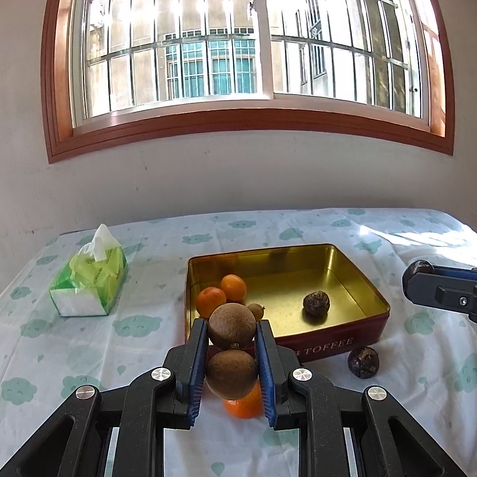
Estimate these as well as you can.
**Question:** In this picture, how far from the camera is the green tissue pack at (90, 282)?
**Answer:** 0.320 metres

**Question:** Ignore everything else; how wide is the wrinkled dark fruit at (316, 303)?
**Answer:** 0.038 metres

